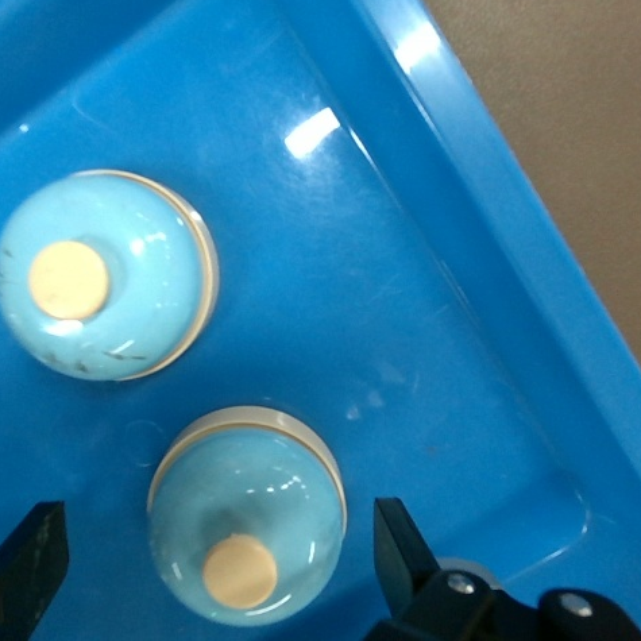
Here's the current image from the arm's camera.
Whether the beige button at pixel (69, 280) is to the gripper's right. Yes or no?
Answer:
no
